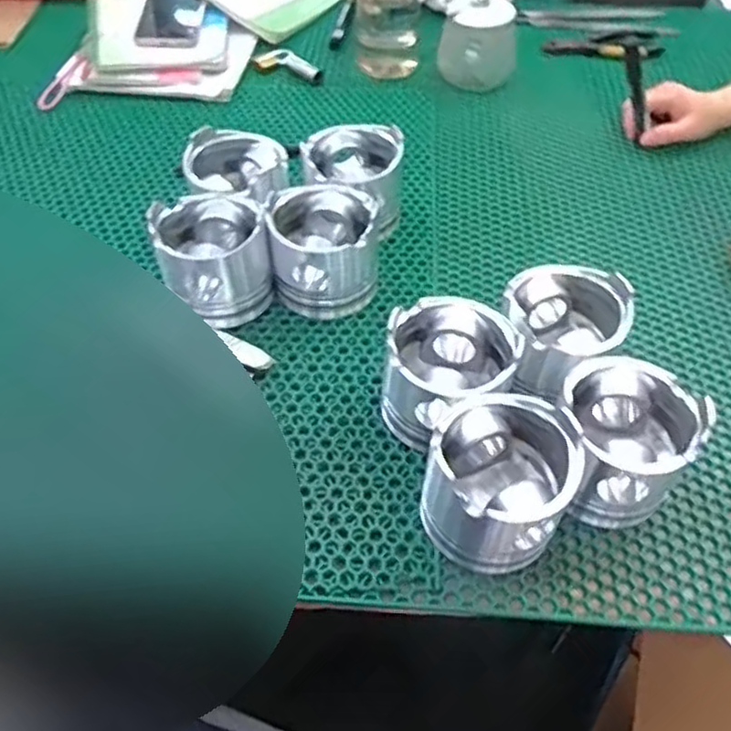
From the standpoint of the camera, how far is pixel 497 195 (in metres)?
0.724

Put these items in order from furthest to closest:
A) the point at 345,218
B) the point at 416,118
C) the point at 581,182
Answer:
the point at 416,118, the point at 581,182, the point at 345,218

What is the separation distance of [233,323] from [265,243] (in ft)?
0.249

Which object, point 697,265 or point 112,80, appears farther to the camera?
point 112,80

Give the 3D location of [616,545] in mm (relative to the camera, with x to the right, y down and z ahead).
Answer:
(172, 123, 467)

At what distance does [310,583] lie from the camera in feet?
1.455

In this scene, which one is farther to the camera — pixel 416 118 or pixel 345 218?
pixel 416 118

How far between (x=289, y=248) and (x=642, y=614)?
37.3 centimetres

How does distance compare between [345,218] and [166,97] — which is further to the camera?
[166,97]

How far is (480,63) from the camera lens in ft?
2.653

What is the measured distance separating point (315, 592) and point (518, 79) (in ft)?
2.317

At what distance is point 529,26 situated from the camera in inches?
37.14

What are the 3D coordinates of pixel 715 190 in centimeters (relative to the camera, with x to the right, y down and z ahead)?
(36.7, -18.3, 71.9)

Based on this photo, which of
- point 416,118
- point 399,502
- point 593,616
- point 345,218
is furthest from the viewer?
point 416,118

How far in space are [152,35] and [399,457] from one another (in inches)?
25.65

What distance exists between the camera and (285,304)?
1.985 ft

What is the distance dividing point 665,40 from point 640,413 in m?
0.665

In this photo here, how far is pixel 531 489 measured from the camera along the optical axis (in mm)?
410

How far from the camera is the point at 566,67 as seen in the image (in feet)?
2.876

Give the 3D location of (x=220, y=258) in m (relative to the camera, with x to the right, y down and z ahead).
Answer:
(-0.114, -0.084, 0.541)

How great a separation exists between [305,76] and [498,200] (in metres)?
0.328

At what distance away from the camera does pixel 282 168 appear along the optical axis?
61.5cm

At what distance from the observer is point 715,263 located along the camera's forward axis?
0.649 m
